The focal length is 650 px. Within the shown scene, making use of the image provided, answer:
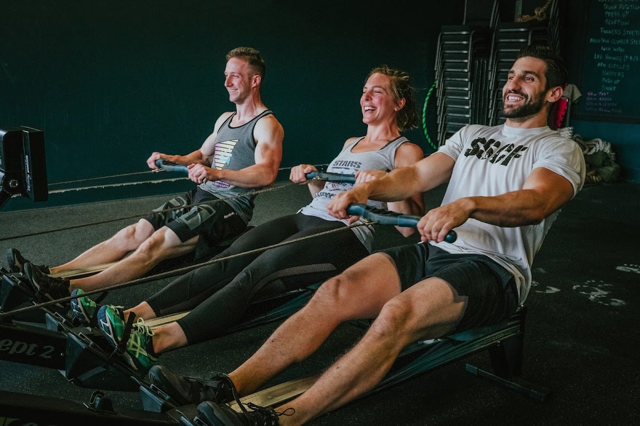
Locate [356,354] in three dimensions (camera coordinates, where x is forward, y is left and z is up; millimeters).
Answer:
(1728, -98, -379)

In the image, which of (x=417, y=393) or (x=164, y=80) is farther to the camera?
(x=164, y=80)

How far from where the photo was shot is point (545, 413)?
2.12 meters

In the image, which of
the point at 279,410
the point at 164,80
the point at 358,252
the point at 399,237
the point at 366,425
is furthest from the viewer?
the point at 164,80

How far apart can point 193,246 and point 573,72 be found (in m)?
5.16

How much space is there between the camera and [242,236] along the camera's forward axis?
256 centimetres

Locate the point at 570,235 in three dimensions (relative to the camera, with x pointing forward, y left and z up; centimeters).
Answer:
(431, -167, -15)

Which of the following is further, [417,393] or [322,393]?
[417,393]

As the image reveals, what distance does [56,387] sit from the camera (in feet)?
7.39

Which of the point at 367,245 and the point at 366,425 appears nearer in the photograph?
the point at 366,425

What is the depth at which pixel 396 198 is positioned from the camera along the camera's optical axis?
2312mm

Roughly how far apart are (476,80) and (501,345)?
4620mm

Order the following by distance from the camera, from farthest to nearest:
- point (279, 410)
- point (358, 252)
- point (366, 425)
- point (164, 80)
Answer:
point (164, 80) > point (358, 252) > point (366, 425) > point (279, 410)

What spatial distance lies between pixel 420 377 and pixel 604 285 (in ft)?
4.89

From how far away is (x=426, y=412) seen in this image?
2104 mm

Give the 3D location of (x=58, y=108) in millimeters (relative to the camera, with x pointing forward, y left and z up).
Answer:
(4969, 2011, 806)

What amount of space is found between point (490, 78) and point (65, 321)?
513cm

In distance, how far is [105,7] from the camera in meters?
5.00

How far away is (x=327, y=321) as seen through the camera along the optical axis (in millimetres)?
1943

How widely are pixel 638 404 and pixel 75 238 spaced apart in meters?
3.33

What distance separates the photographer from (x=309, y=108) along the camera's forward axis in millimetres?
6148

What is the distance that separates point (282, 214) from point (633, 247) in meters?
2.38

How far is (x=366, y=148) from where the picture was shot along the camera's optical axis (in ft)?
8.98
